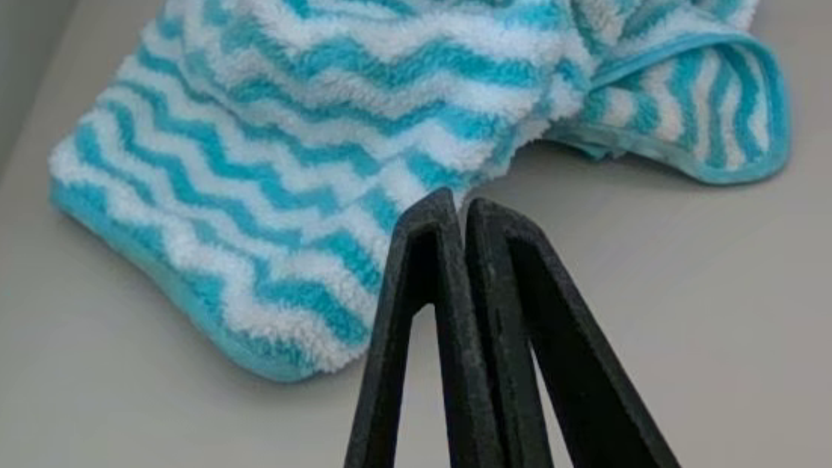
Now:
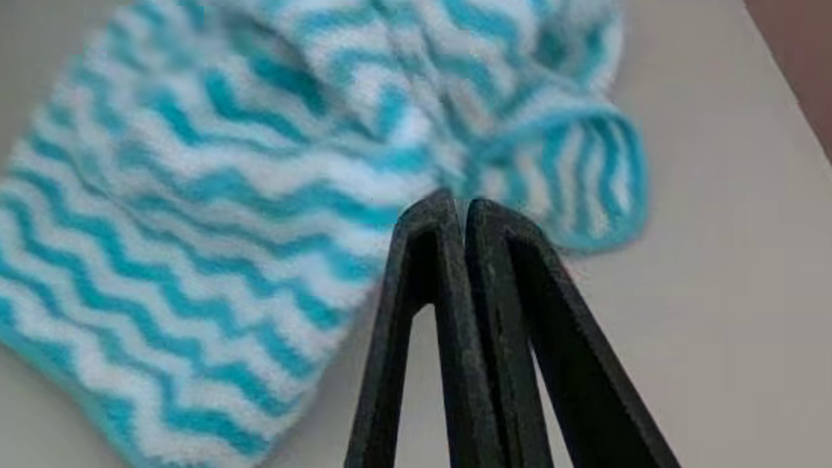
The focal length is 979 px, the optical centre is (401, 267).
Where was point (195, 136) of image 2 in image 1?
[309, 9]
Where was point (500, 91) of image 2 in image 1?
out of view
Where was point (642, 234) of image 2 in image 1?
[782, 174]
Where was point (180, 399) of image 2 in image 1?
[274, 275]
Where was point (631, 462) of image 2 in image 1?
on the gripper
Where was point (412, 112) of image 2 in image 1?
out of view
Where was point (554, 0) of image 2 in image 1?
out of view
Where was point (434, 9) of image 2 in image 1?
out of view
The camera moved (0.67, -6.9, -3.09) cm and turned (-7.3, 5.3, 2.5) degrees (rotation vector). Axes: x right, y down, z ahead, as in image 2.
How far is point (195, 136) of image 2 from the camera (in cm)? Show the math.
Same point in image 1: (309, 9)
Lens distortion: small
Without the rotation = (309, 9) rotated by (7.3, -5.3, -2.5) degrees = (196, -128)
Shift in y = -128 − 136 = -264 px
Pixels from centre = -128 − 267 = -395 px
Depth = (focal length × move down − pixels from centre × move ahead) / shift = (979 × (-6.9) − (-395) × (-3.09)) / (-264) = (-6755.1 − 1220.55) / (-264) = -7975.65 / (-264) = 30.2 cm
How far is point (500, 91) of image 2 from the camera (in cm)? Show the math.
Same point in image 1: out of view, so can't triangulate
Estimated depth ≈ 33.1 cm
